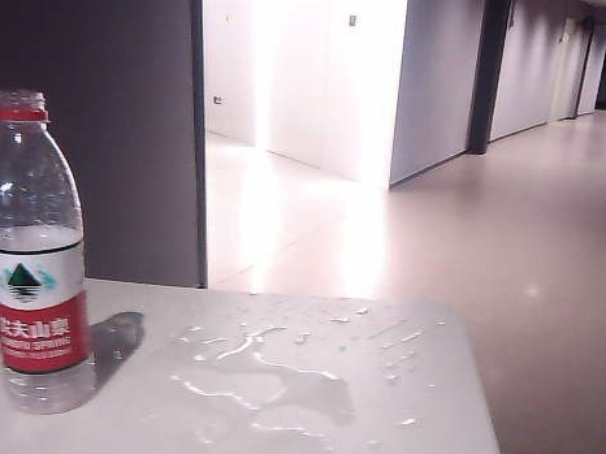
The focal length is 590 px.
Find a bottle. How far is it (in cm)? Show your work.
Location: (31, 215)
Opposite edges: (15, 92), (55, 411)
Size in the image = √((55 − 15)² + (411 − 92)²) = 321 px
Actual size ≈ 22.8 cm
Depth = focal length × actual size ÷ size in the image = 590 × 22.8 ÷ 321 = 41.9 cm
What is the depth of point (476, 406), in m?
0.49
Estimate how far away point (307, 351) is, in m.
0.57
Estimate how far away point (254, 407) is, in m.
0.47
